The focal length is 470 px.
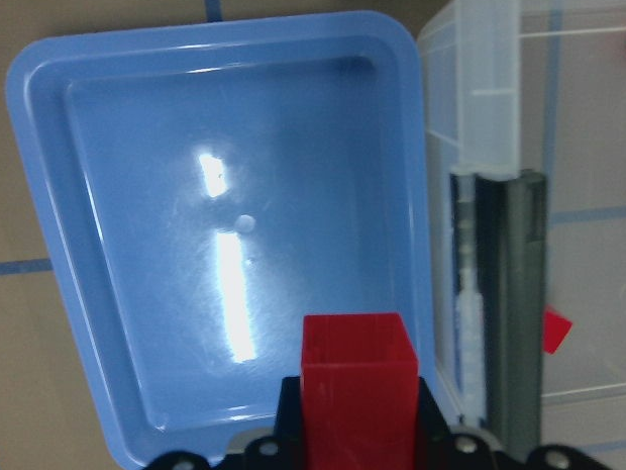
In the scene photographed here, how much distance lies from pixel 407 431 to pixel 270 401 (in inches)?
11.10

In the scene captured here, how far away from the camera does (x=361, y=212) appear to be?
1.148 ft

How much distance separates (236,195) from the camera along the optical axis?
0.34 m

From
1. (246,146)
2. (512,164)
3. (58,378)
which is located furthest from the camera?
(58,378)

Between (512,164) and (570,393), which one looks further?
(570,393)

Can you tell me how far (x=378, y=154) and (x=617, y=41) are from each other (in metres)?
0.19

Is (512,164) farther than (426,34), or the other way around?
(426,34)

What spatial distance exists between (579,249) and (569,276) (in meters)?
0.02

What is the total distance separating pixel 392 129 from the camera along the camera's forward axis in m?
0.32

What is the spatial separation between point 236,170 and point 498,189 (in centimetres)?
20.4

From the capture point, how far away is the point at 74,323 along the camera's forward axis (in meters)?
0.32

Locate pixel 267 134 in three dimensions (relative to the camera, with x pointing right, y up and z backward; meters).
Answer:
(-0.032, 0.070, -0.330)

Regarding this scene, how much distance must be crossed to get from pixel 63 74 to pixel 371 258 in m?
0.24

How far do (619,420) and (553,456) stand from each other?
419 millimetres

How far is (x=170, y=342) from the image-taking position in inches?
14.50

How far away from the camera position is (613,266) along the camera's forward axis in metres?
0.38

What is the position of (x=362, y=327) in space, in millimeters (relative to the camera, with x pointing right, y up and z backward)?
(16, -29, -147)

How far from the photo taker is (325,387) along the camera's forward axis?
0.13 meters

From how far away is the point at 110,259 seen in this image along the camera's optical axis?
1.136ft

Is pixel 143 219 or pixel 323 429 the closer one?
pixel 323 429

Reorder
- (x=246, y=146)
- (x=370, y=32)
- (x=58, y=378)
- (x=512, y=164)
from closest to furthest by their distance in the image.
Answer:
(x=512, y=164) → (x=370, y=32) → (x=246, y=146) → (x=58, y=378)

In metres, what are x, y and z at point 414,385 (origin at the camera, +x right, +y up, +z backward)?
(0.028, -0.041, -0.128)

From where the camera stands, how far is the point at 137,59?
0.30 meters
